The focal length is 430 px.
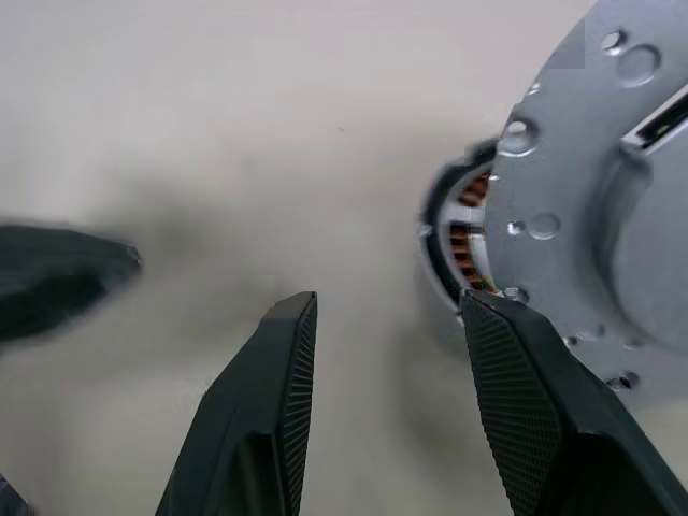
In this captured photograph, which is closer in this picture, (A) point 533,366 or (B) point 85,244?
(A) point 533,366

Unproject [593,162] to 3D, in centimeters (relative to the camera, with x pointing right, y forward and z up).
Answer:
(4.9, 8.0, 1.8)

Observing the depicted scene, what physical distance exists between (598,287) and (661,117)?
0.03 m

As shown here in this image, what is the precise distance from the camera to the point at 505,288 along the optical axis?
96 millimetres

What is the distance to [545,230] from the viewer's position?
0.09 m

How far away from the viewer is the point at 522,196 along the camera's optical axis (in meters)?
0.09

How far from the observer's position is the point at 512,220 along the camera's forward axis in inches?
3.54

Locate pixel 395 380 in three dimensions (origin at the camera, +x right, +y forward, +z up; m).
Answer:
(0.016, 0.119, -0.034)

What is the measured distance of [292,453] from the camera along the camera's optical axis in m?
0.07

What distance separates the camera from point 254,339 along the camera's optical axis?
2.83 inches

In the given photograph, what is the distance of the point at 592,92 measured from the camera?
7.7 cm

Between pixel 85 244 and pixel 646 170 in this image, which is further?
pixel 85 244

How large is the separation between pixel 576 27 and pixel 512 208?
0.113 ft

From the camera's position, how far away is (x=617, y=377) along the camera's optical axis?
99 mm

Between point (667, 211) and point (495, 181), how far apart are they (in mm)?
30

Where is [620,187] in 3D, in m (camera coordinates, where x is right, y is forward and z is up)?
(0.052, 0.078, 0.013)

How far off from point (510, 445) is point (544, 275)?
38mm

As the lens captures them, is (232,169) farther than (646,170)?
Yes

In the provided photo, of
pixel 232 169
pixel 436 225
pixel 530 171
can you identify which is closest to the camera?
pixel 530 171

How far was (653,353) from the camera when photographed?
3.82 inches

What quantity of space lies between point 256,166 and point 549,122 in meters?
0.13

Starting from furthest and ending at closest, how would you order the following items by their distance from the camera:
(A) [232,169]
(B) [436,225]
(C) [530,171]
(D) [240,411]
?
1. (A) [232,169]
2. (B) [436,225]
3. (C) [530,171]
4. (D) [240,411]

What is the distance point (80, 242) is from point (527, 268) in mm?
111
